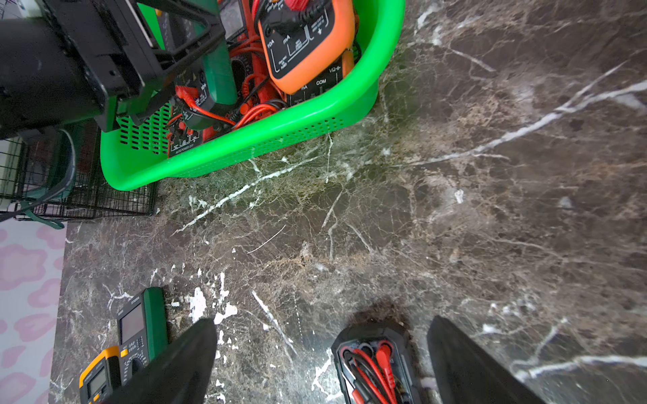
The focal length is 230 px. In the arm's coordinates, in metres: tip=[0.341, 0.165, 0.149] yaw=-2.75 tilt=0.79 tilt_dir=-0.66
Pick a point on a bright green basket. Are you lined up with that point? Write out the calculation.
Bright green basket: at (135, 163)
Going straight down, the gripper lands at: (386, 287)
Offset right in the image ~ -0.301 m
Offset up in the image ~ 0.135 m
Image right, in the arm's axes = (cos(yaw), sin(yaw)) = (cos(-2.75), sin(-2.75)) = (-0.924, -0.382)
Image up, in the arm's axes = (-sin(yaw), cos(yaw)) = (0.382, -0.924)
Move = offset right * image right + offset up * image up = -0.301 * (-0.924, -0.382) + 0.135 * (0.382, -0.924) = (0.330, -0.010) m
New position = tip + move = (0.341, 0.165) + (0.330, -0.010) = (0.671, 0.155) m
Length of the move = sqrt(0.330**2 + (-0.010)**2) = 0.330 m
Lined up (within 0.02 m)? 0.330 >= 0.02, so no
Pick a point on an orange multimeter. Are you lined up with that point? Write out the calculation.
Orange multimeter: at (304, 48)
Going straight down, the gripper lands at: (386, 287)
Offset right in the image ~ -0.029 m
Offset up in the image ~ 0.166 m
Image right, in the arm's axes = (cos(yaw), sin(yaw)) = (cos(-2.75), sin(-2.75)) = (-0.924, -0.382)
Image up, in the arm's axes = (-sin(yaw), cos(yaw)) = (0.382, -0.924)
Move = offset right * image right + offset up * image up = -0.029 * (-0.924, -0.382) + 0.166 * (0.382, -0.924) = (0.090, -0.142) m
New position = tip + move = (0.341, 0.165) + (0.090, -0.142) = (0.431, 0.023) m
Length of the move = sqrt(0.090**2 + (-0.142)**2) = 0.168 m
Lined up (within 0.02 m)? 0.168 >= 0.02, so no
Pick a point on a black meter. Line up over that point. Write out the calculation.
Black meter: at (140, 316)
Going straight down, the gripper lands at: (386, 287)
Offset right in the image ~ -0.349 m
Offset up in the image ~ -0.059 m
Image right, in the arm's axes = (cos(yaw), sin(yaw)) = (cos(-2.75), sin(-2.75)) = (-0.924, -0.382)
Image up, in the arm's axes = (-sin(yaw), cos(yaw)) = (0.382, -0.924)
Move = offset right * image right + offset up * image up = -0.349 * (-0.924, -0.382) + (-0.059) * (0.382, -0.924) = (0.300, 0.188) m
New position = tip + move = (0.341, 0.165) + (0.300, 0.188) = (0.641, 0.353) m
Length of the move = sqrt(0.300**2 + 0.188**2) = 0.354 m
Already lined up (within 0.02 m)? 0.354 >= 0.02, so no
